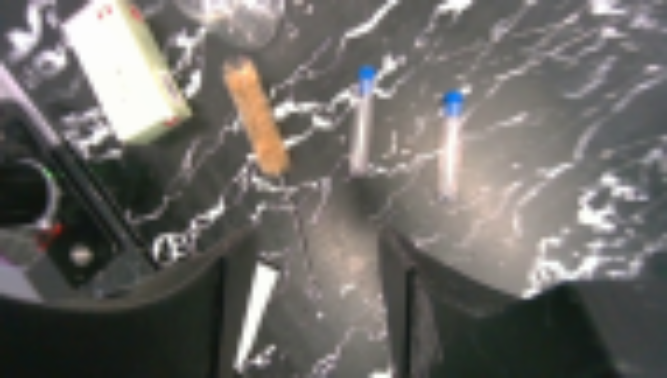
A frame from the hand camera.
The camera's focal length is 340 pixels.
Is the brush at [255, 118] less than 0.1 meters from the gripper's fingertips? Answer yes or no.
no
